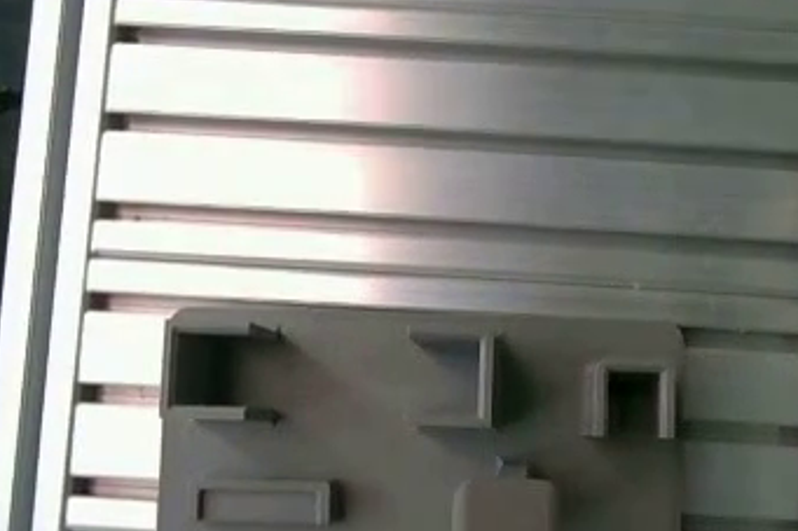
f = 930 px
**What's the grey holder block at column 625, row 391's width? I need it in centimeters. Number only.**
3.5

**please estimate depth for the grey holder block at column 625, row 391
I need it in centimeters. Number only.**
38.0

